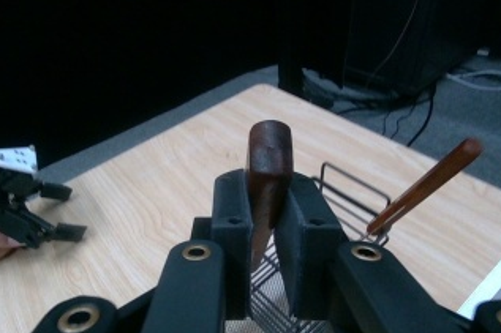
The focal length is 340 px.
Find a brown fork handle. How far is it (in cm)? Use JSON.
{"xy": [459, 158], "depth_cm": 19.8}
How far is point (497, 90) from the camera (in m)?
1.618
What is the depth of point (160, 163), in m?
0.569
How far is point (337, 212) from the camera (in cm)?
44.1
